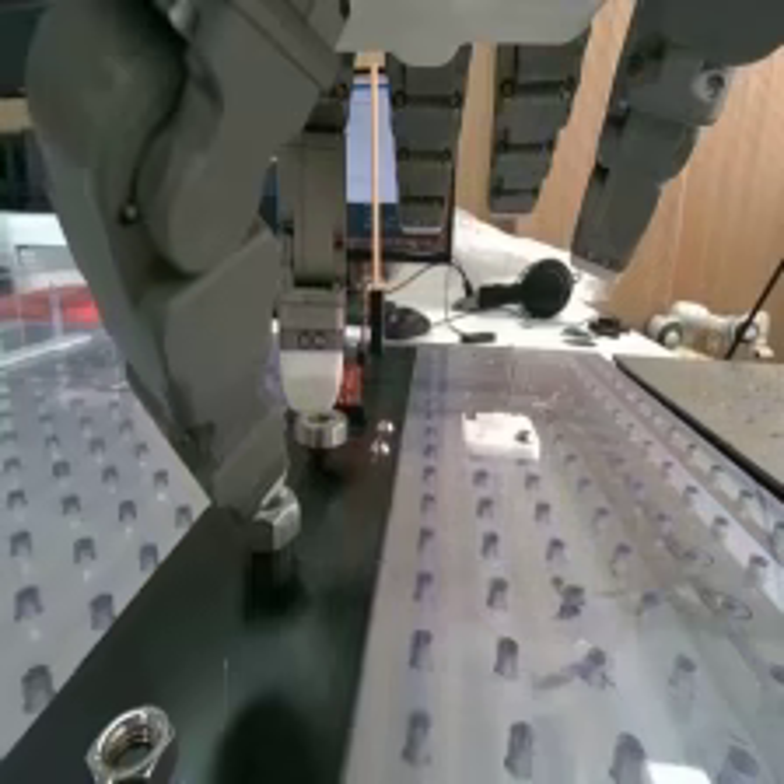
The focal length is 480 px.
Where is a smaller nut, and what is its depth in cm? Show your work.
Pixel: (110, 740)
Edge pixels: (92, 743), (176, 743)
Span in pixels = 176 - 92 = 84 px
Physical span ~ 1.4 cm
Distance = focal length * physical span / span in pixels = 480 * 1.4 / 84 = 8.0 cm
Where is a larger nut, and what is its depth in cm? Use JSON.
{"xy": [278, 516], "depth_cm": 14.1}
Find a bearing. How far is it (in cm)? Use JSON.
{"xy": [323, 432], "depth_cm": 20.6}
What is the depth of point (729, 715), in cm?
11.9
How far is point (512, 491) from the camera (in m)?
0.216
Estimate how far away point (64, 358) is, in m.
0.383
